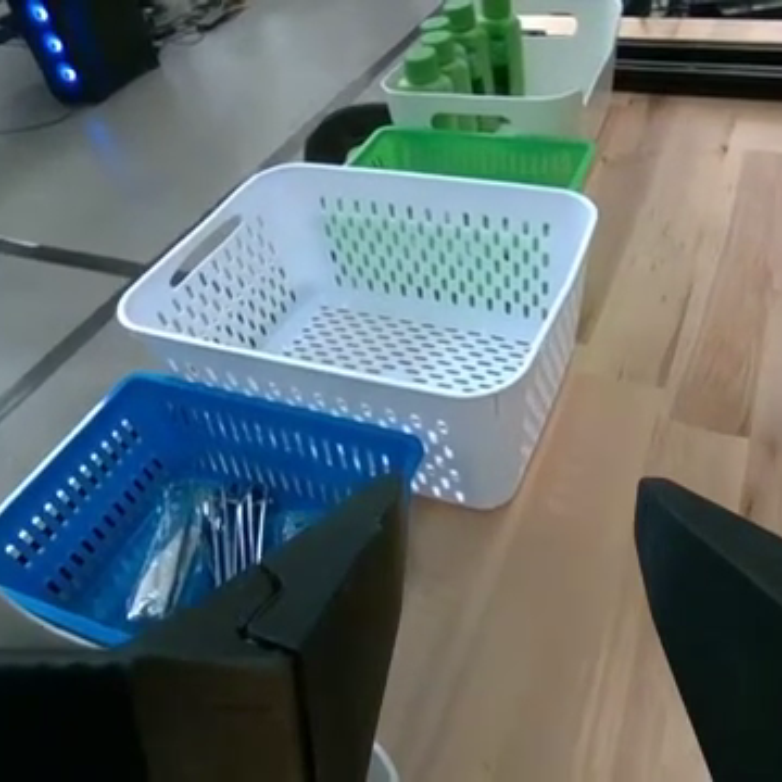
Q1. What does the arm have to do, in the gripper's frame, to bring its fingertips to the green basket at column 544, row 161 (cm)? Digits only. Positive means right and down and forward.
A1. [4.0, -4.3, 38.1]

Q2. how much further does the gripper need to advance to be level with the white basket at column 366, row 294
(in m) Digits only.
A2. 0.329

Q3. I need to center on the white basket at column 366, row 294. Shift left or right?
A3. left

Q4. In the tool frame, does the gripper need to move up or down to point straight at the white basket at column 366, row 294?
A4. down

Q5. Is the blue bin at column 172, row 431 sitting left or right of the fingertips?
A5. left

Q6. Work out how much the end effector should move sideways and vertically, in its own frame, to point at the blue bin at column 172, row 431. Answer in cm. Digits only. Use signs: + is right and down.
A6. [-15.0, 7.5]

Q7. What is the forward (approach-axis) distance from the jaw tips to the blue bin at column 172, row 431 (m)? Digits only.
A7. 0.213

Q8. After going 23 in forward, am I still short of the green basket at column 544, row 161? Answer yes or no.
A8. no

